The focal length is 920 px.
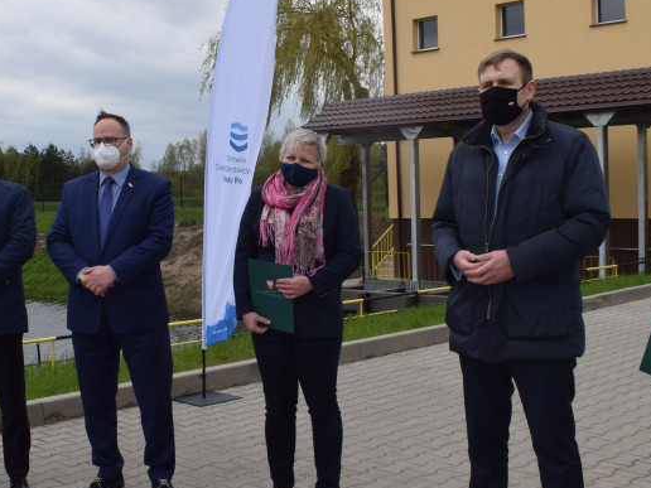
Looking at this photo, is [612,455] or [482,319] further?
[612,455]

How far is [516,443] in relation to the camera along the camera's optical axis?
6286mm

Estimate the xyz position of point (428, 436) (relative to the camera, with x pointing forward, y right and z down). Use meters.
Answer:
(6.62, 0.73, 1.38)

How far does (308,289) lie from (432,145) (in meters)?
25.0

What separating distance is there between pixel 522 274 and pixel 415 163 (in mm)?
18822

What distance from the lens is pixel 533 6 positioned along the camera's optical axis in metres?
28.5

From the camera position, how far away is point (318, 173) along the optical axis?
5078 mm

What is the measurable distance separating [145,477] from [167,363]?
86cm

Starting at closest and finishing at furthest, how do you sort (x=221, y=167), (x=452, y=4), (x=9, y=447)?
(x=9, y=447), (x=221, y=167), (x=452, y=4)

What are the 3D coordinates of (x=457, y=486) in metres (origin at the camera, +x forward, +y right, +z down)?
(5.47, 0.77, 1.42)

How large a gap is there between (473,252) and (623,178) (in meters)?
23.1

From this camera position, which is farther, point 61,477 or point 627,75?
point 627,75

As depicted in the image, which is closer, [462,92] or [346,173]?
[462,92]

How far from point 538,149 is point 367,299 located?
12830 mm

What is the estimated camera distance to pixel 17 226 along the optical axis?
18.1 feet

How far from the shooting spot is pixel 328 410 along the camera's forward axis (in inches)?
196

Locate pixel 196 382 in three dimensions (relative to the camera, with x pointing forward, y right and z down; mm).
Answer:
(8288, -1174, 1257)

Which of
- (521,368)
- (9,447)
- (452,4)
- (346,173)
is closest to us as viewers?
(521,368)

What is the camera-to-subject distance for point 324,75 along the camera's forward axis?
114ft

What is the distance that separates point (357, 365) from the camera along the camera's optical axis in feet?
31.3

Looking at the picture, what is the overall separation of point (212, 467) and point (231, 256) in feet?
7.43

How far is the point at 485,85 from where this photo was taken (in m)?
4.05

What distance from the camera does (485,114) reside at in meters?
4.07
